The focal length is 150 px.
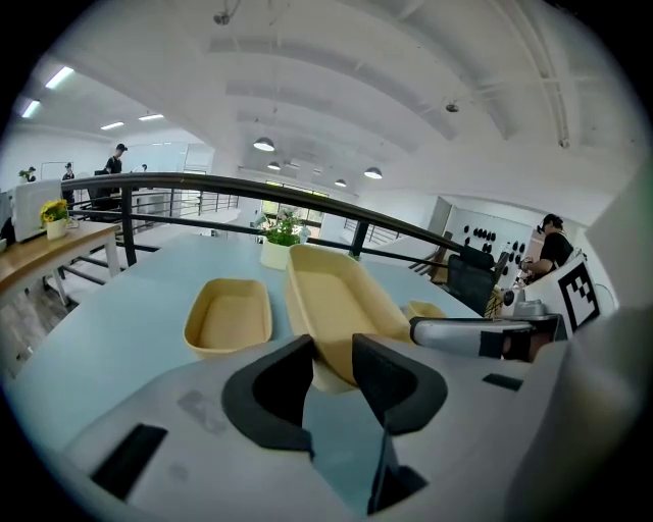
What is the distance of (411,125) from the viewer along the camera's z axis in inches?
108.87

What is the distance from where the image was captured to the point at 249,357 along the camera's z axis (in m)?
0.07

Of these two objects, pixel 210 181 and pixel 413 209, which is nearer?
pixel 210 181

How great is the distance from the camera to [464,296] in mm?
1054

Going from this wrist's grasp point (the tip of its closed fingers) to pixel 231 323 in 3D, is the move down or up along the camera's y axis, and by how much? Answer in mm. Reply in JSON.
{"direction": "down", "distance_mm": 50}

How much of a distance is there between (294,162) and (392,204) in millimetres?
4002

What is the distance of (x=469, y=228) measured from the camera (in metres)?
3.67

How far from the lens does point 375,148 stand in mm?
4068

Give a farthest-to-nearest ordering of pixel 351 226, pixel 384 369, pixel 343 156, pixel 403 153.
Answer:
pixel 351 226, pixel 343 156, pixel 403 153, pixel 384 369

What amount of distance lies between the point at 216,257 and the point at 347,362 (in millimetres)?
475

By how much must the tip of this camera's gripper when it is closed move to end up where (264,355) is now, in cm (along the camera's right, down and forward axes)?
(-4.4, 0.1, -3.5)

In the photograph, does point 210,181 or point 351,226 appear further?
point 351,226

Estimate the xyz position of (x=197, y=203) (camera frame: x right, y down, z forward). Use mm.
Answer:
(-3596, -1523, 3334)

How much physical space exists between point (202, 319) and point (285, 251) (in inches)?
11.19

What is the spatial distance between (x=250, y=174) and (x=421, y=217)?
6.45 metres

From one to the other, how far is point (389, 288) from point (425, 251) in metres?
3.10

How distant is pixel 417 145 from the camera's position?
11.064ft

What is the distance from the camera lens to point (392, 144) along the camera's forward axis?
3690mm

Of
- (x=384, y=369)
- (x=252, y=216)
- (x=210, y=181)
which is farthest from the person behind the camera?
(x=252, y=216)

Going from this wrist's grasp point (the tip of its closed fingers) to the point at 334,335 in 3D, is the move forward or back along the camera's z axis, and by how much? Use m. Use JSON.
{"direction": "forward", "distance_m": 0.036}

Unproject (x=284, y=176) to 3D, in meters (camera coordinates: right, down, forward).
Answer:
(-1.827, -3.359, 5.741)

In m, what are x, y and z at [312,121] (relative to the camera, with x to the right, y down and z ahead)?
(-0.450, -3.817, 3.437)

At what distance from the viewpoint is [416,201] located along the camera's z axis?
4.18 m

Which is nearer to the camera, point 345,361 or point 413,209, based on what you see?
point 345,361

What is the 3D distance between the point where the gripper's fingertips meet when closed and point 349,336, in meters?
0.05

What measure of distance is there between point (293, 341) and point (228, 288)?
0.779 feet

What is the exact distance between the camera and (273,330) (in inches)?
9.38
